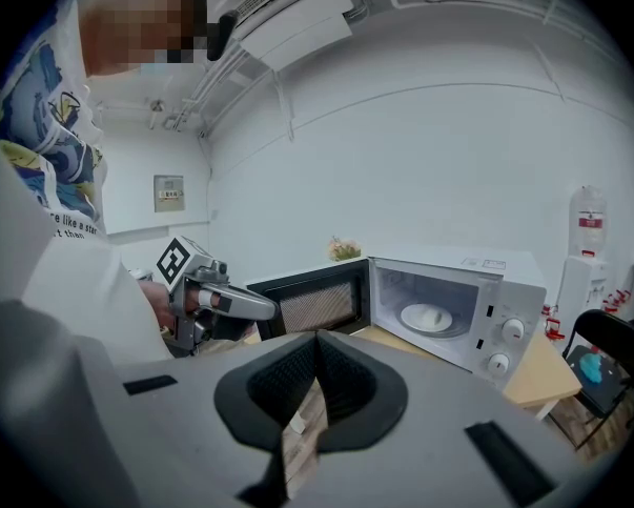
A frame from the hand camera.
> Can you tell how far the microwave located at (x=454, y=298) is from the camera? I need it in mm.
441 millimetres
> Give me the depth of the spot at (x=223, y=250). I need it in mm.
2096 millimetres
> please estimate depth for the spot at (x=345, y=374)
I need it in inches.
3.0 inches
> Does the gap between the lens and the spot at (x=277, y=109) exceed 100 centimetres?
yes
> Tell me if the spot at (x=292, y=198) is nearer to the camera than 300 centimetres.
yes
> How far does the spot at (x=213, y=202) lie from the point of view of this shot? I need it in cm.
213.0 centimetres
